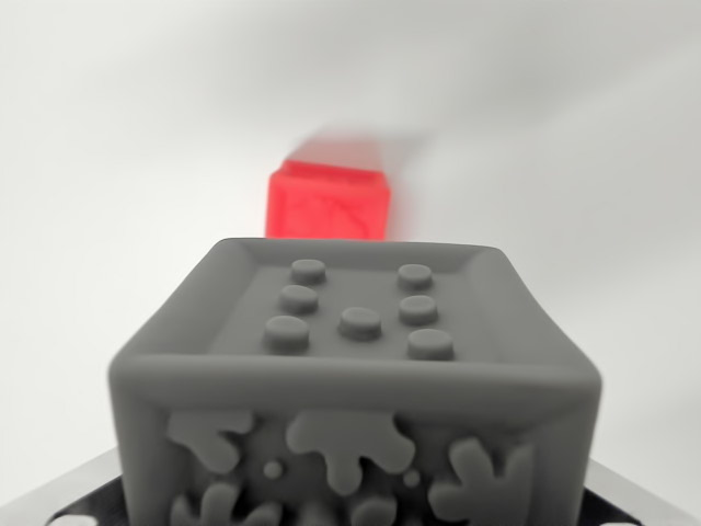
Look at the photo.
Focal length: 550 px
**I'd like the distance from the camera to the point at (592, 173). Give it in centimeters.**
29.0cm

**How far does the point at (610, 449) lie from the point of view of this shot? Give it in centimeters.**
34.1cm

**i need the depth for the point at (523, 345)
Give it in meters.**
0.076m

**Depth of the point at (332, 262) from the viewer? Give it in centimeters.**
10.2cm

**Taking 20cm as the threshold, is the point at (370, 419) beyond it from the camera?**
no

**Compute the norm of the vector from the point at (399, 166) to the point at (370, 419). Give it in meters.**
0.234m

